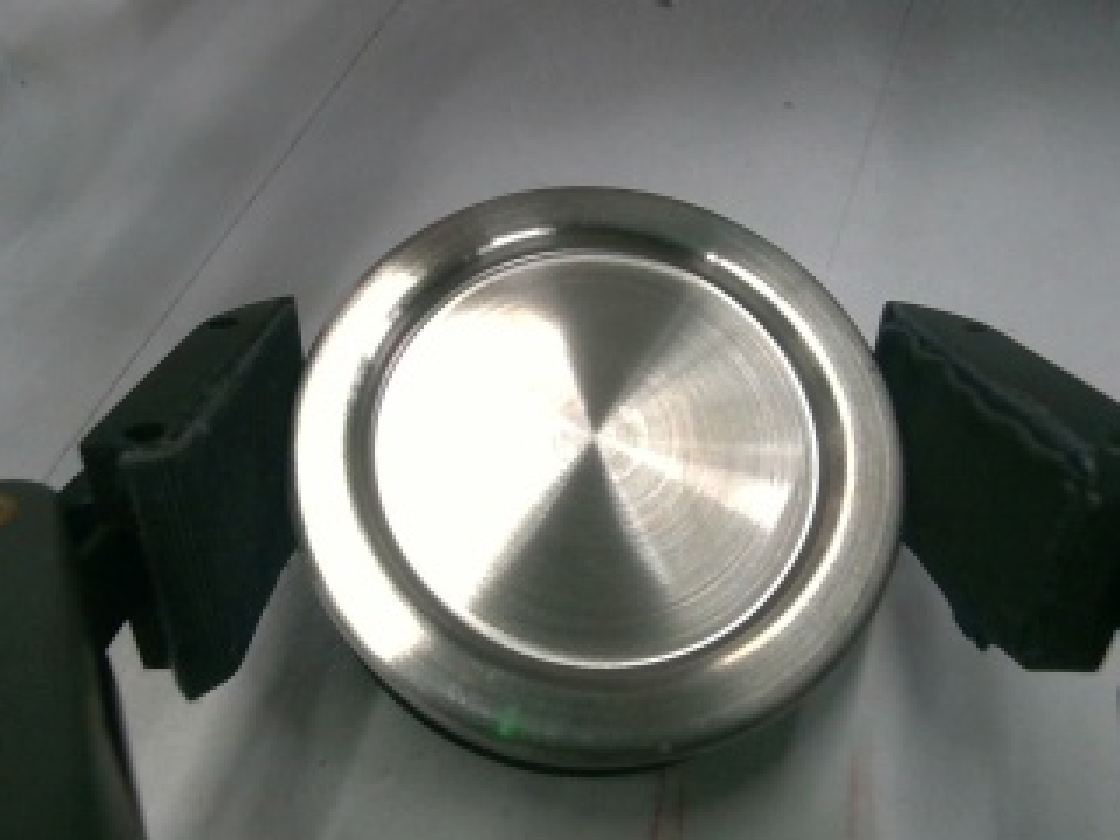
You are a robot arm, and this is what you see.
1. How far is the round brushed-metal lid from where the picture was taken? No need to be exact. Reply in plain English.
I'd estimate 9 centimeters.
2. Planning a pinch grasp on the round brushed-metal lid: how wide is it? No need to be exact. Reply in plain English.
Roughly 7 centimeters.
